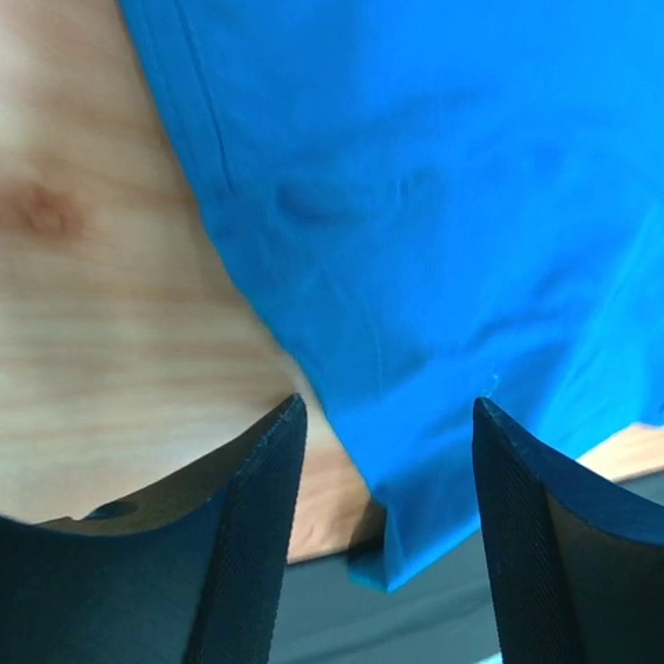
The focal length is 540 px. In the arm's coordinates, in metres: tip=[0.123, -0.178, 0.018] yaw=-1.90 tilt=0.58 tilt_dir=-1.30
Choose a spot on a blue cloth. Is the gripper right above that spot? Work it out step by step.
Blue cloth: at (534, 206)
Where the gripper would land: (368, 387)
Gap right in the image ≈ 0.053 m
Gap up in the image ≈ 0.047 m
Image right, in the arm's axes = (cos(yaw), sin(yaw)) = (cos(-1.90), sin(-1.90)) = (-0.323, -0.946)
Image up, in the arm's axes = (-sin(yaw), cos(yaw)) = (0.946, -0.323)
Move = gap right * image right + gap up * image up = 0.053 * (-0.323, -0.946) + 0.047 * (0.946, -0.323) = (0.027, -0.065) m
Goal = tip + move = (0.123, -0.178) + (0.027, -0.065) = (0.150, -0.243) m
Length of the move = sqrt(0.027^2 + (-0.065)^2) = 0.070 m
Lined up (within 0.02 m)? 0.070 >= 0.02, so no
